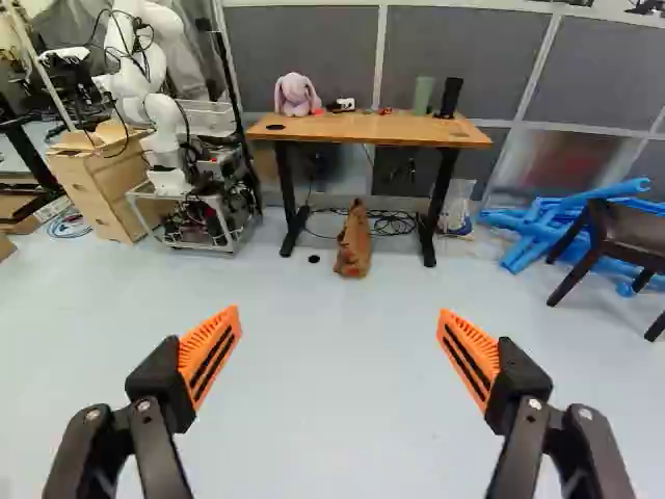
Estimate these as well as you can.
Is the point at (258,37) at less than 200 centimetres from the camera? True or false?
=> True.
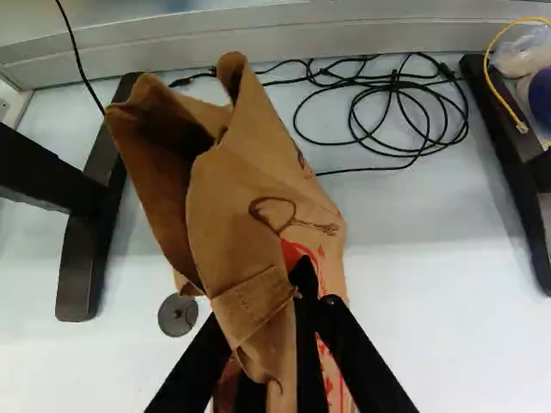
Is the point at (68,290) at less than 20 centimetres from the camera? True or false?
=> False.
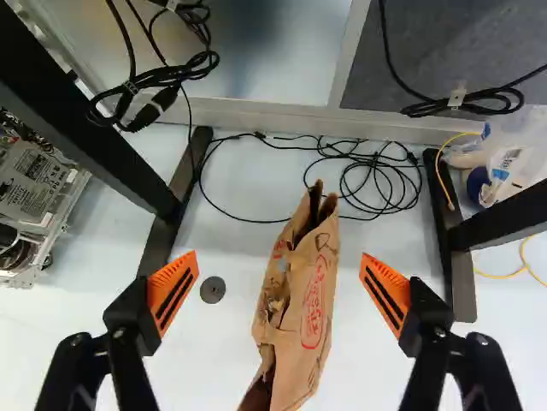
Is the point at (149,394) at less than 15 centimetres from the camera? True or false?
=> True.
